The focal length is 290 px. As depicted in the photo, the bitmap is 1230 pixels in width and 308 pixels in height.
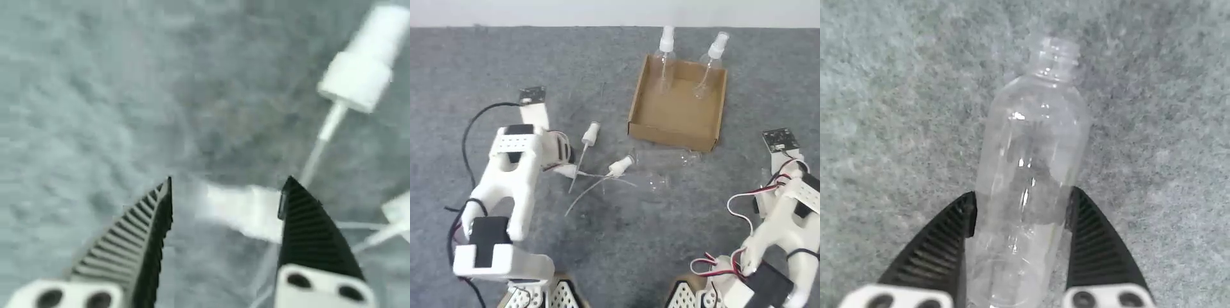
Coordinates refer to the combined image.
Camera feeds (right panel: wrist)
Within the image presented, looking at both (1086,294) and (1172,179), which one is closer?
(1086,294)

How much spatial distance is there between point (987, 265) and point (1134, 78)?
0.118m

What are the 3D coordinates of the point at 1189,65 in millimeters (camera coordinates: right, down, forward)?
(76, -42, 139)

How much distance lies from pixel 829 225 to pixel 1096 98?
0.144 m

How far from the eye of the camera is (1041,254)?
0.490 ft

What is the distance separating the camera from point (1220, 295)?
0.184 meters

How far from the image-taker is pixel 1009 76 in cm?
13.0

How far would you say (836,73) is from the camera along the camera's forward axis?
12.3cm

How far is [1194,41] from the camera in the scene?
0.136 m

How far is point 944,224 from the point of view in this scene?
0.107 meters

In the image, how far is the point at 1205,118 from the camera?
148mm

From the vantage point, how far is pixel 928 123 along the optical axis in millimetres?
133

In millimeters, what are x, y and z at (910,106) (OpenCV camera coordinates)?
(-54, -21, 130)

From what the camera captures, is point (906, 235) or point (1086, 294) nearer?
point (1086, 294)

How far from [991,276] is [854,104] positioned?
0.105 m
